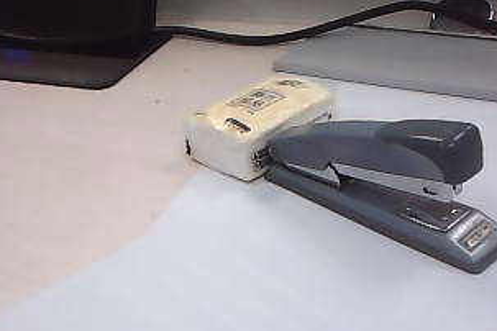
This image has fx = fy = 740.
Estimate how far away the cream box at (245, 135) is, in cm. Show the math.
Actual size ≈ 8.9 cm
Edge pixels: (196, 159), (332, 94)
Size in pixels = sqrt((332 - 196)^2 + (159 - 94)^2) = 151 px
Distance from the camera = focal length * actual size / size in pixels = 740 * 8.9 / 151 = 43.6 cm
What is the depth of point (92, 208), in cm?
41.5
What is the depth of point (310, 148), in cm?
39.2
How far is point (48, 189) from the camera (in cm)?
43.7
